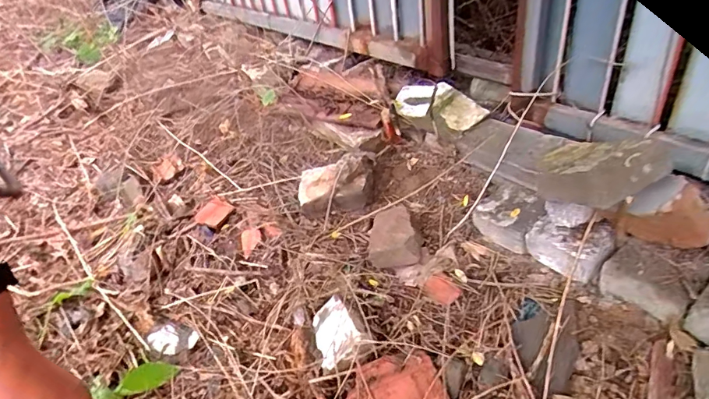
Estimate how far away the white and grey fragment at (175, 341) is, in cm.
89.6
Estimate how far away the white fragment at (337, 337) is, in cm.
78.9
